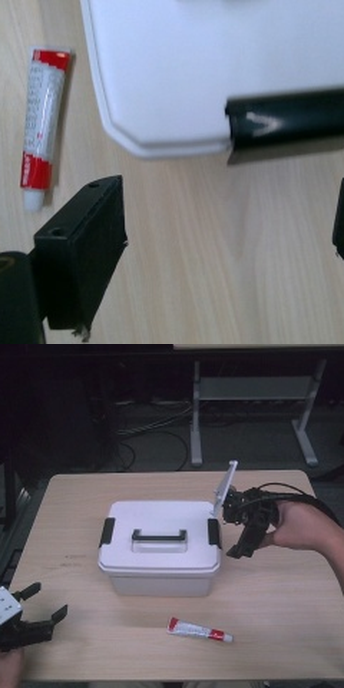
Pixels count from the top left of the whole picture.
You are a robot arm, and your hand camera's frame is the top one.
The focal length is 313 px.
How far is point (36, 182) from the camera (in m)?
0.244
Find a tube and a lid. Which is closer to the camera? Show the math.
Tube: at (42, 125), depth ≈ 24.5 cm
Lid: at (268, 58), depth ≈ 13.8 cm
Compare the depths: 13.8 < 24.5
Closer: lid
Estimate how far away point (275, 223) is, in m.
0.293
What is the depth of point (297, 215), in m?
0.296
